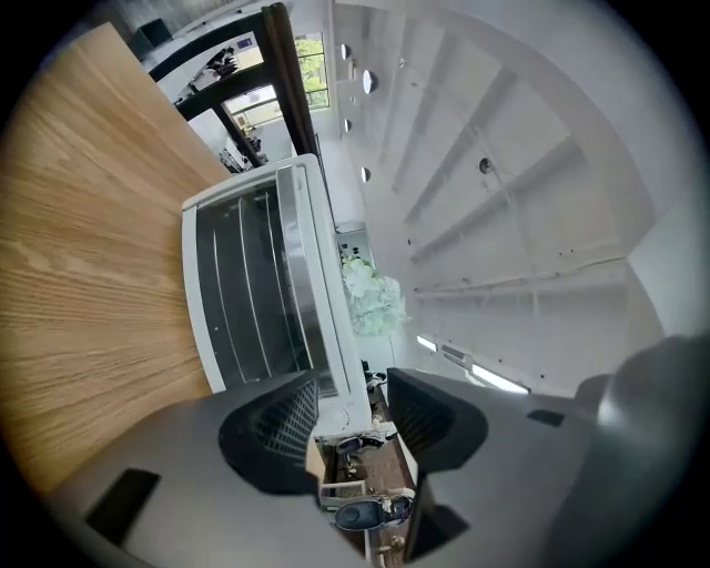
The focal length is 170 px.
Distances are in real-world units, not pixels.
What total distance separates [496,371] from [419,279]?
13.134ft

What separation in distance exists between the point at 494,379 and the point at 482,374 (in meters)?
0.30

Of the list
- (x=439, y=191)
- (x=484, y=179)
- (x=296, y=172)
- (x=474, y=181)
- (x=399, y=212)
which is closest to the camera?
(x=296, y=172)

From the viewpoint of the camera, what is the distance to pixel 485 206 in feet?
7.52

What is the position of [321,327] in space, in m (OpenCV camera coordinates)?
(-0.039, 0.051, 0.202)

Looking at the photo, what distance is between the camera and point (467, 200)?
2862 millimetres

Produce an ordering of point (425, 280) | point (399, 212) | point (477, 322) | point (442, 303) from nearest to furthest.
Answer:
point (477, 322)
point (442, 303)
point (425, 280)
point (399, 212)

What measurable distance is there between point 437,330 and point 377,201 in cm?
536.1

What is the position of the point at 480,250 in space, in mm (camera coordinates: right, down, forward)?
(2512, -727, 2777)

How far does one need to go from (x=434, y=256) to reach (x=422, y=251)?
630mm

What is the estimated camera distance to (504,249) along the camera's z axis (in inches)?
86.69

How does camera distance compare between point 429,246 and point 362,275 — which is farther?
point 429,246

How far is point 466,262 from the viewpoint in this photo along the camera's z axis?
10.780 feet

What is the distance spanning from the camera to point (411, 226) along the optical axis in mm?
5921

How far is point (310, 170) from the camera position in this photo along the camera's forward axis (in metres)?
0.20

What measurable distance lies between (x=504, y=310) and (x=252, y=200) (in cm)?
348.1

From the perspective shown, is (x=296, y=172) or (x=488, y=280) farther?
(x=488, y=280)

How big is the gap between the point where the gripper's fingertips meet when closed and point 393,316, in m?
0.16

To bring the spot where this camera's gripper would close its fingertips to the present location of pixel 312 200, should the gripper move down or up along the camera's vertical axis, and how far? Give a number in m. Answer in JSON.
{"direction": "up", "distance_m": 0.168}

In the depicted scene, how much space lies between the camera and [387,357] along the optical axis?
5861 millimetres

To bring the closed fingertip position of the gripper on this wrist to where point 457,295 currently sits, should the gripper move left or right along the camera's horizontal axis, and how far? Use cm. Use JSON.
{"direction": "right", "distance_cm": 238.5}

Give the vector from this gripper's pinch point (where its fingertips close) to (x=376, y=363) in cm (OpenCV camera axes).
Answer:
(86.5, 276.0, 569.8)

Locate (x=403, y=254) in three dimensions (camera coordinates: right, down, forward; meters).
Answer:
(1.962, -1.270, 6.298)

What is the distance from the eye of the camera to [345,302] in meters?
0.21

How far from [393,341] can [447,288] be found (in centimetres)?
304.2

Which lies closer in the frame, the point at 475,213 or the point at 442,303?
the point at 475,213

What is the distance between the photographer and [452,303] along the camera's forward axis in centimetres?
394.0
